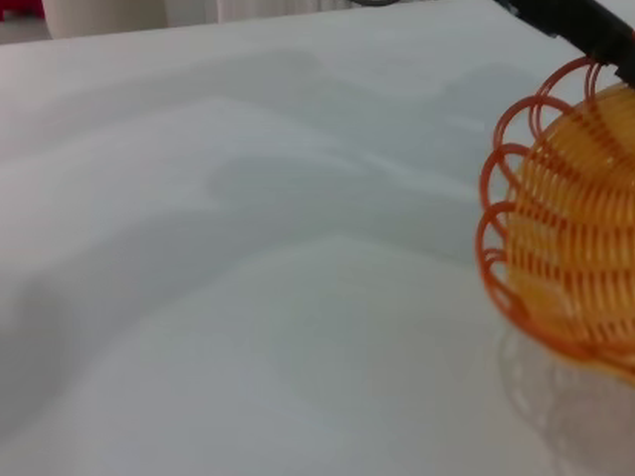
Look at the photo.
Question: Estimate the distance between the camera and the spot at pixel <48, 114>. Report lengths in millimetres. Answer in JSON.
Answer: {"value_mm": 592}

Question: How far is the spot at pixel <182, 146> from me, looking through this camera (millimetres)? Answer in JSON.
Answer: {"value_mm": 542}

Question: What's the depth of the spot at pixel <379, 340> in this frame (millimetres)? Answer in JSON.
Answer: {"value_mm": 373}

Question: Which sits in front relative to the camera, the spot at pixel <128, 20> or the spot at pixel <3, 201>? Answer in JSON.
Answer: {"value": "spot at pixel <3, 201>"}

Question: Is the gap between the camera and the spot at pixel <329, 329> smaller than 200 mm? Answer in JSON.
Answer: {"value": false}

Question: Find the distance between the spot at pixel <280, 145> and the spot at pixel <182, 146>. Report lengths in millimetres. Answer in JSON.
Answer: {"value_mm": 57}

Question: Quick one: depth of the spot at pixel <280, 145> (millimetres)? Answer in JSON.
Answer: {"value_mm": 537}

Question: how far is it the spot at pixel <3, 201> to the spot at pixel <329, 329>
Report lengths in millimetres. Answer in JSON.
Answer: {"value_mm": 209}

